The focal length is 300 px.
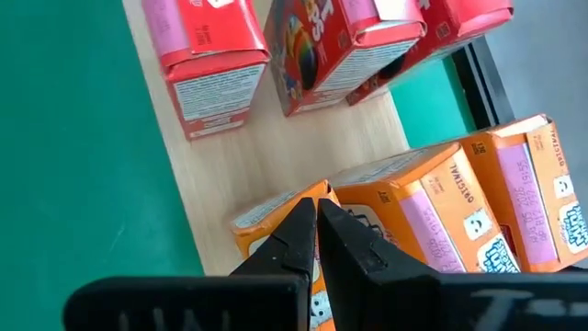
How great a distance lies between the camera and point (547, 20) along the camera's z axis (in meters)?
1.345

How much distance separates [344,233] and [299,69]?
13.7 centimetres

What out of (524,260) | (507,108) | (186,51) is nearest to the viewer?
(186,51)

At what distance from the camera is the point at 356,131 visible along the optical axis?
257mm

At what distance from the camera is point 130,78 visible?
26.1 centimetres

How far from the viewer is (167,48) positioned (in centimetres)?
10.7

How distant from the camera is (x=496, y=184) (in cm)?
14.1

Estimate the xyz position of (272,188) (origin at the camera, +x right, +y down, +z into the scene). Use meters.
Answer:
(-0.016, 0.017, 0.233)

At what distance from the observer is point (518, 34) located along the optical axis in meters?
1.297

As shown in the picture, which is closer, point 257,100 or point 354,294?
point 354,294

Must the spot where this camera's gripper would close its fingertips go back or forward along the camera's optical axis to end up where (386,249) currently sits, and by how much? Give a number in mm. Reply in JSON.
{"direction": "back", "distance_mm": 41}

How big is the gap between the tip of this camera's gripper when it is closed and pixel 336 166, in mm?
143

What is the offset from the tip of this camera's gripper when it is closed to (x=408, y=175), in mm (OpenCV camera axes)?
(38, -15, 17)

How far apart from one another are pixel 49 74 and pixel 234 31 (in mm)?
226

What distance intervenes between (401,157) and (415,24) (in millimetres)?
72

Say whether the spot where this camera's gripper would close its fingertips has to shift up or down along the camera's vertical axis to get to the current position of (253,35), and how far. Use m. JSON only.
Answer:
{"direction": "up", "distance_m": 0.069}

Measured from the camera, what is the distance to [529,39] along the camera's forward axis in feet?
4.301

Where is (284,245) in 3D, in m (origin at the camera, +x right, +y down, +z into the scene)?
(-0.002, 0.018, 0.071)

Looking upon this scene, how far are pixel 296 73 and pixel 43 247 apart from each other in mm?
233

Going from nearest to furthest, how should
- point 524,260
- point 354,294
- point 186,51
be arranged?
point 354,294 → point 186,51 → point 524,260

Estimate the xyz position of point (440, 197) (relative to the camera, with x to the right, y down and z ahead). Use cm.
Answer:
(6.2, 1.3, 12.6)

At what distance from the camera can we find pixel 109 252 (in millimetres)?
240

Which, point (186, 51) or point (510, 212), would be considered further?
point (510, 212)

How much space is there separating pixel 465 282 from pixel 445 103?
351 mm

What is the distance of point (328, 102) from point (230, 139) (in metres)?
0.079

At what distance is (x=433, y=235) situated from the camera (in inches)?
4.79

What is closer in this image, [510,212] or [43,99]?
[510,212]
